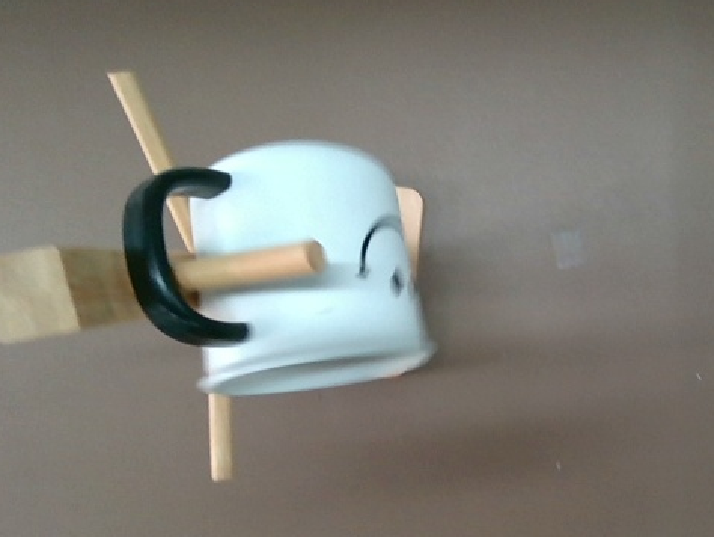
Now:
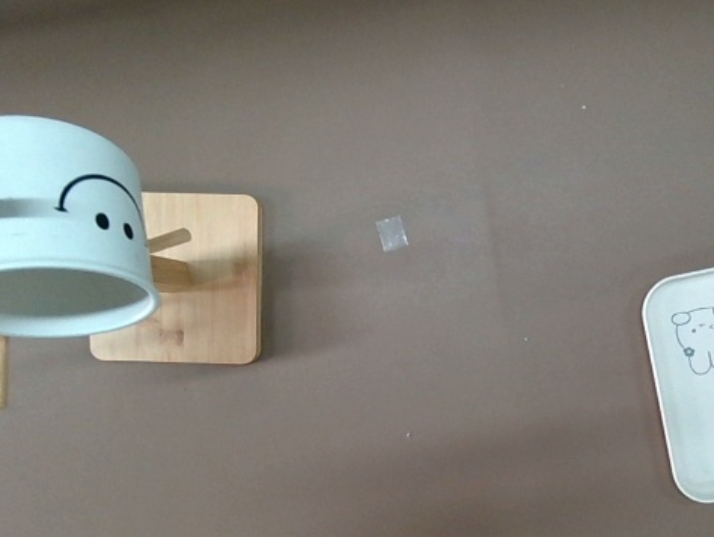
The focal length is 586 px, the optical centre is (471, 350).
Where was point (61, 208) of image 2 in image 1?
[362, 274]
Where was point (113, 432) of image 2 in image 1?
[239, 433]
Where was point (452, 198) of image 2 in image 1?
[639, 214]
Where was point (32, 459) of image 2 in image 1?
[150, 453]
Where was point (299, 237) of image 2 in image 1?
[463, 240]
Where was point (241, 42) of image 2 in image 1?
[419, 6]
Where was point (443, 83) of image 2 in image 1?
[646, 80]
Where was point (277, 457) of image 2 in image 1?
[416, 477]
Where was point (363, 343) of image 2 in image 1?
[522, 364]
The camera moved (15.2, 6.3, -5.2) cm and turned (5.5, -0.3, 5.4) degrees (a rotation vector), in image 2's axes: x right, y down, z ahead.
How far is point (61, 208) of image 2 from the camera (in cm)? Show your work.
Same point in image 1: (362, 274)
Lens distortion: small
Corrected for the turn = (362, 274) rotated by (-5.5, 0.3, -5.4) degrees = (362, 341)
Disparity in x = 362 - 61 = 301 px
Pixels from centre = 362 - 471 = -109 px
Depth = (focal length * move right - pixels from centre * move ahead) / disparity = (586 * 15.2 - (-109) * (-5.2)) / 301 = (8907.2 - 566.8) / 301 = 8340.4 / 301 = 27.7 cm
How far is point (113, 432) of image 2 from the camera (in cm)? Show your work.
Same point in image 1: (239, 433)
Lens distortion: small
Corrected for the turn = (239, 433) rotated by (-5.5, 0.3, -5.4) degrees = (250, 513)
Disparity in x = 250 - 113 = 137 px
Pixels from centre = 250 - 471 = -221 px
Depth = (focal length * move right - pixels from centre * move ahead) / disparity = (586 * 15.2 - (-221) * (-5.2)) / 137 = (8907.2 - 1149.2) / 137 = 7758 / 137 = 56.6 cm
